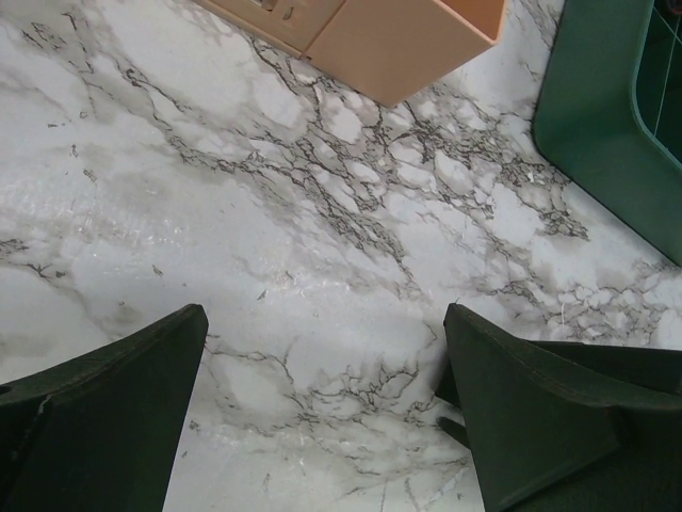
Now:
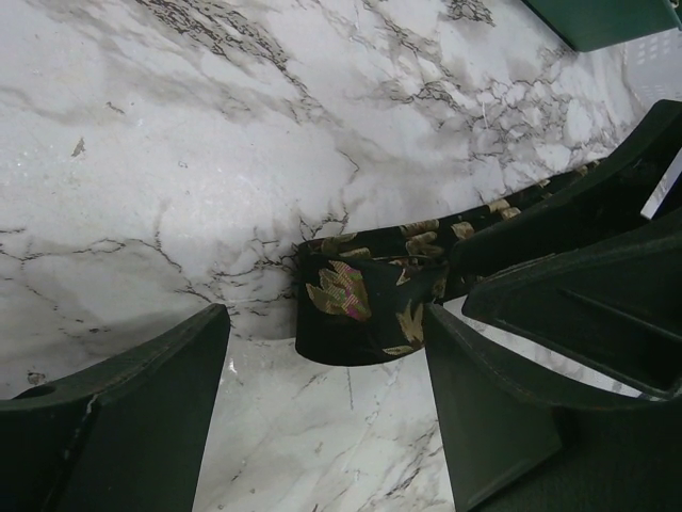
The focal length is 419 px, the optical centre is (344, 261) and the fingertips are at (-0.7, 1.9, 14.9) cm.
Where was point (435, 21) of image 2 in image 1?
[531, 235]
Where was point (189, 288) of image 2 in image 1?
[293, 395]
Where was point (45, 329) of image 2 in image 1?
[208, 397]
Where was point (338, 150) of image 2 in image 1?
[424, 323]
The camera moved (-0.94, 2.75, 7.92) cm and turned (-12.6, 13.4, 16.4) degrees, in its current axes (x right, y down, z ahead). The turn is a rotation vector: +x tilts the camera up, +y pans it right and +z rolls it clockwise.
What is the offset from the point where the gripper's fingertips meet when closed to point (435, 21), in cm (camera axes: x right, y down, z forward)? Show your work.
Same point in image 1: (531, 235)
Lens distortion: small
With the camera's turn undone = (531, 235) rotated by (12.6, -13.4, -16.4) degrees = (403, 108)
Parallax in y = 108 - 21 = 87 px
Pixels from centre = 108 - 261 = -153 px
Depth = (focal length * move down - pixels from centre * move ahead) / parallax = (419 * 2.75 - (-153) * 7.92) / 87 = (1152.25 - (-1211.76)) / 87 = 2364.01 / 87 = 27.2 cm
Right of the camera = (x - centre x) * depth / focal length = (435 - 344) * 27.2 / 419 = 5.9 cm
Down from the camera = (y - centre y) * depth / focal length = (21 - 261) * 27.2 / 419 = -15.6 cm
From the fingertips = (right, down, depth) - fingertips = (5.9, -15.6, 27.2) - (-0.7, 1.9, 14.9) = (6.6, -17.5, 12.3) cm
Between the fingers? no
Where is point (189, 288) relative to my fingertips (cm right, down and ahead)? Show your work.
Same point in image 1: (293, 395)
Lens distortion: small
With the camera's turn undone = (293, 395) rotated by (12.6, -13.4, -16.4) degrees = (223, 326)
Parallax in y = 326 - 288 = 38 px
Pixels from centre = 326 - 261 = 65 px
Depth = (focal length * move down - pixels from centre * move ahead) / parallax = (419 * 2.75 - 65 * 7.92) / 38 = (1152.25 - 514.8) / 38 = 637.45 / 38 = 16.8 cm
Right of the camera = (x - centre x) * depth / focal length = (189 - 344) * 16.8 / 419 = -6.2 cm
Down from the camera = (y - centre y) * depth / focal length = (288 - 261) * 16.8 / 419 = 1.1 cm
From the fingertips = (right, down, depth) - fingertips = (-6.2, 1.1, 16.8) - (-0.7, 1.9, 14.9) = (-5.5, -0.8, 1.9) cm
Between the fingers? no
